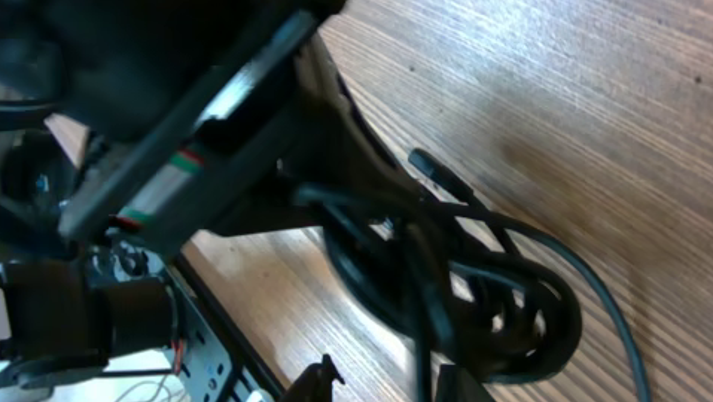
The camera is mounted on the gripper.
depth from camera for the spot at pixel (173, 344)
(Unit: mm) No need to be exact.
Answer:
421 millimeters
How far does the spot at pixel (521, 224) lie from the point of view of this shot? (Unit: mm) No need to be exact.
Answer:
256 millimeters
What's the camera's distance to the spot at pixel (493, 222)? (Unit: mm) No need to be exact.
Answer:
260 millimeters
